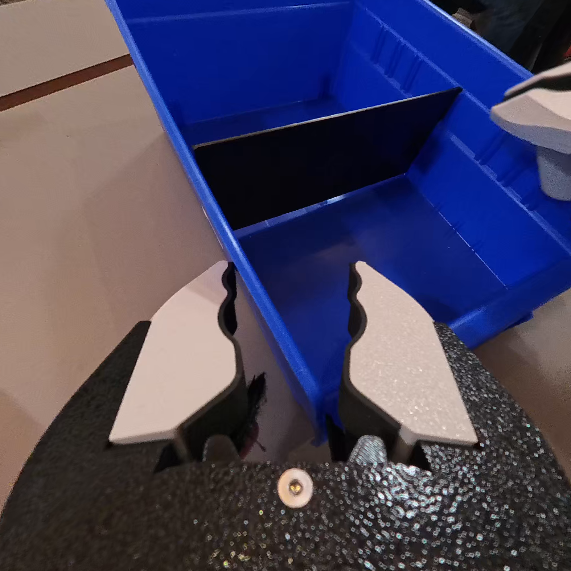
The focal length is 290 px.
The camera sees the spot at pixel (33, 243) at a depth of 0.205 meters.
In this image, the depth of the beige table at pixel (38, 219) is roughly 0.214 meters.
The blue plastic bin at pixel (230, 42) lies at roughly 0.236 meters from the camera.
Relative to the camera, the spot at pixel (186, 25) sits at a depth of 0.215 meters.
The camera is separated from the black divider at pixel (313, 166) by 0.195 meters.
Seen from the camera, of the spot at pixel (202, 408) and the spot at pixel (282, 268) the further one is the spot at pixel (282, 268).
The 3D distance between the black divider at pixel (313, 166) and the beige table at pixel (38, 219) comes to 0.199 meters.
